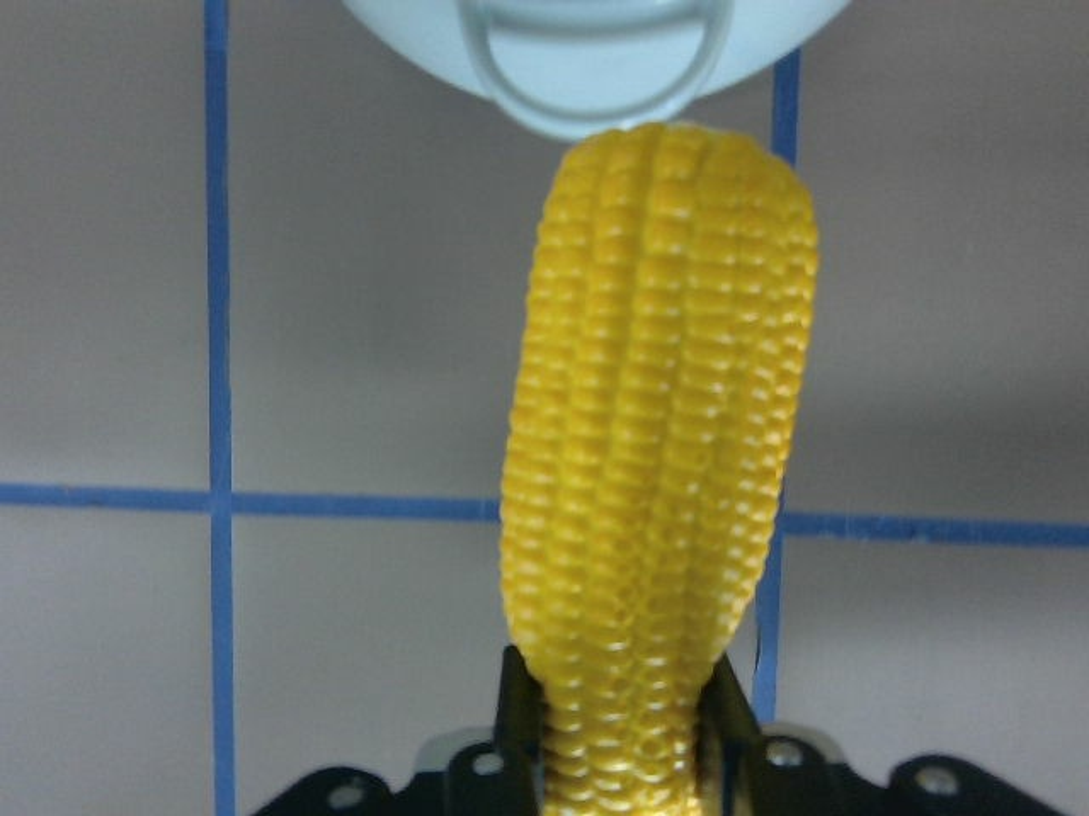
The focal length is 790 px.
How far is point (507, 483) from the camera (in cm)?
14.3
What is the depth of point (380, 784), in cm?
10.9
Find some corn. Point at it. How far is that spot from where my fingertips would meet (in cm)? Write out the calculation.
Where the fingertips would meet: pixel (609, 693), depth ~ 16.0 cm
Corn: pixel (671, 298), depth ~ 12.8 cm
Ahead = object depth - fingertip depth = 12.8 - 16.0 = -3.2 cm
Right of the fingertips ~ 0.8 cm
Down from the fingertips ~ -7.6 cm
Distance = sqrt(ahead**2 + right**2 + down**2) = sqrt((-3.2)**2 + 0.8**2 + (-7.6)**2) = 8.3 cm
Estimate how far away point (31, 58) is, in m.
0.336
